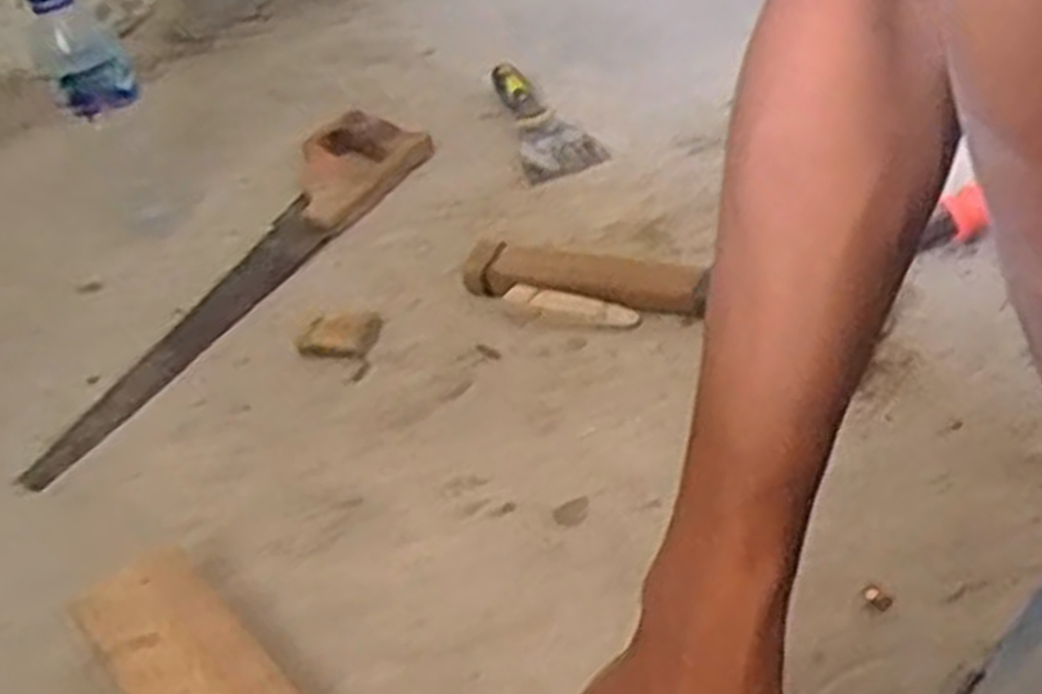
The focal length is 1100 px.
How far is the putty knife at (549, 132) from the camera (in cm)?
101.5
